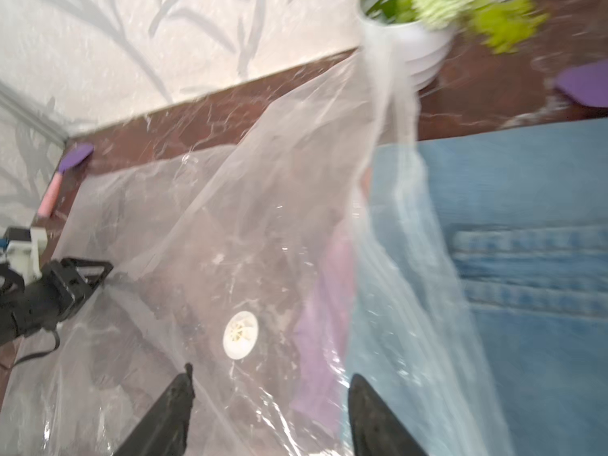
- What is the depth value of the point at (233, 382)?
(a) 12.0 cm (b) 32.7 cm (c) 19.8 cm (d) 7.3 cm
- (b) 32.7 cm
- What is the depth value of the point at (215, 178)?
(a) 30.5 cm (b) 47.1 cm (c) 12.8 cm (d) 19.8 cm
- (b) 47.1 cm
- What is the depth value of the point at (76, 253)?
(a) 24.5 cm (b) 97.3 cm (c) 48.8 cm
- (c) 48.8 cm
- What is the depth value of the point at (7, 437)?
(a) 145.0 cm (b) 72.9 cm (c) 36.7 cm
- (c) 36.7 cm
